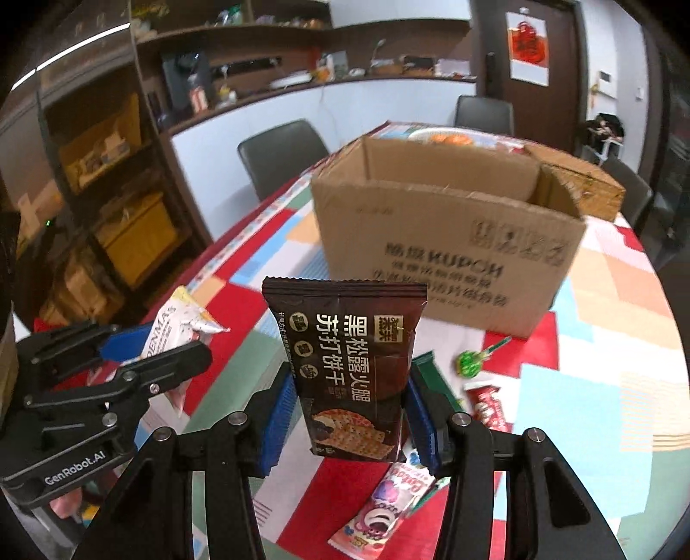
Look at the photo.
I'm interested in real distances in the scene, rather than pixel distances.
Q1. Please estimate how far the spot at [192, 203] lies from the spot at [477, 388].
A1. That's roughly 43.1 inches.

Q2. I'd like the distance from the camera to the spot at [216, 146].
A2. I'd say 33.4 inches.

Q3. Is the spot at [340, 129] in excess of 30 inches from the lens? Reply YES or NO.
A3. YES

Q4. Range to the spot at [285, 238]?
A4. The spot at [285, 238] sits about 16.9 inches away.

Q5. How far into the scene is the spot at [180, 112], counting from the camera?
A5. Around 33.8 inches.

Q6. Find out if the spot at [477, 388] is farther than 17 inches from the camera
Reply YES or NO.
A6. NO

